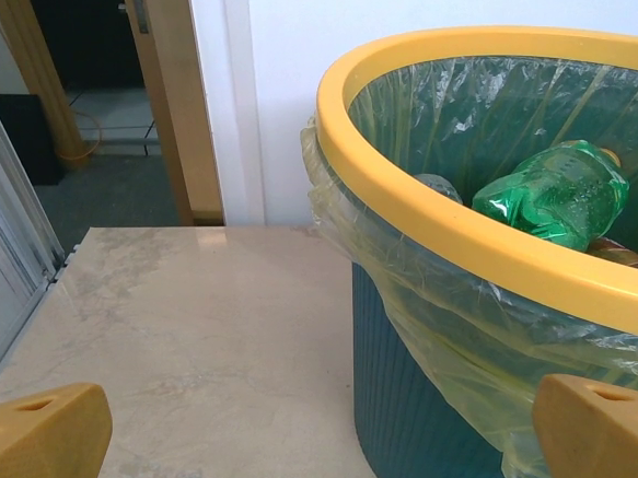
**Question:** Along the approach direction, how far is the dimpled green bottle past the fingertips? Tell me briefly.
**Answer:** It's 14.0 cm.

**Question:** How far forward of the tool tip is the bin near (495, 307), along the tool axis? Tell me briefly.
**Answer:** Close to 4.0 cm.

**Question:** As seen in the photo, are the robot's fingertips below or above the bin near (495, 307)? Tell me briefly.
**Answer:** The robot's fingertips appear below the bin near (495, 307) in the photo.

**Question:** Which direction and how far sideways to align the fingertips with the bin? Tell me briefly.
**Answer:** Should be 5.4 cm right.

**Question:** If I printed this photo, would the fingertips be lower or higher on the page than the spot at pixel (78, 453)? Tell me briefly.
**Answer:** The fingertips are higher in the photo.

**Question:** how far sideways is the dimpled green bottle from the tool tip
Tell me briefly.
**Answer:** 12.9 cm right or so.

